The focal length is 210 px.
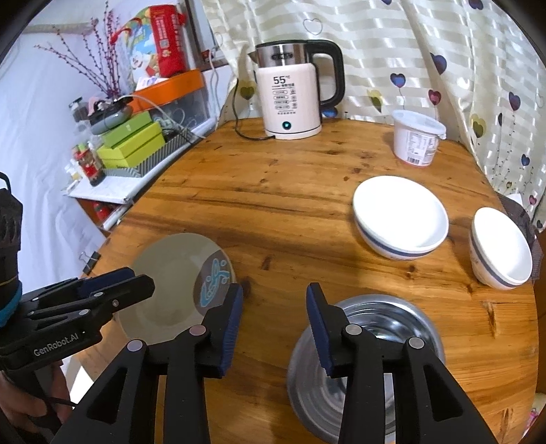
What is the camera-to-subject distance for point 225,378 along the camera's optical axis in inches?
6.23

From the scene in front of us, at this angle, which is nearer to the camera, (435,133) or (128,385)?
(128,385)

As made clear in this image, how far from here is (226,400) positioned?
0.142 metres

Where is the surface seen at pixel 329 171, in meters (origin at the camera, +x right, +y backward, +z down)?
(0.099, -0.359, -0.090)

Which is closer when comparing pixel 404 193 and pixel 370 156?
pixel 404 193

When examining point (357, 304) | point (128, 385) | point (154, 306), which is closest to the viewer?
point (128, 385)

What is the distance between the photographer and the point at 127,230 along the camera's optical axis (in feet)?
1.114

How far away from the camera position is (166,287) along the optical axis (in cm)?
22.9

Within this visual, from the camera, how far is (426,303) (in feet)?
0.567

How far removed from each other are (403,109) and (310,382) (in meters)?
0.687

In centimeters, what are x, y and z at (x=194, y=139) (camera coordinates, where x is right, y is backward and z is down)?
(-25.3, -62.7, -27.0)

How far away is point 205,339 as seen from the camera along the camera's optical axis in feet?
0.231

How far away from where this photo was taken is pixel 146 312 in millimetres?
207

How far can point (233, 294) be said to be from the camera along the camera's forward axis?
0.104 meters

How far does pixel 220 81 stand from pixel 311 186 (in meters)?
0.605

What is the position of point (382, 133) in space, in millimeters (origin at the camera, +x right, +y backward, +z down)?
(279, -462, -230)

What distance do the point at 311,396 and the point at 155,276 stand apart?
0.225 meters

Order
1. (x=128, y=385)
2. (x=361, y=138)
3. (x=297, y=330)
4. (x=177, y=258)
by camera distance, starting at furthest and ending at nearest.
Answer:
(x=361, y=138) > (x=177, y=258) > (x=297, y=330) > (x=128, y=385)

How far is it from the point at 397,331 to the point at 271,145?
427mm

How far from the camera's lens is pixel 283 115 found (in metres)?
0.435

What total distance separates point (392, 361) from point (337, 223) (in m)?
0.222

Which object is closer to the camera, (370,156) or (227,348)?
(227,348)

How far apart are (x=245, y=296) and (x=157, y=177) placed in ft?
1.561
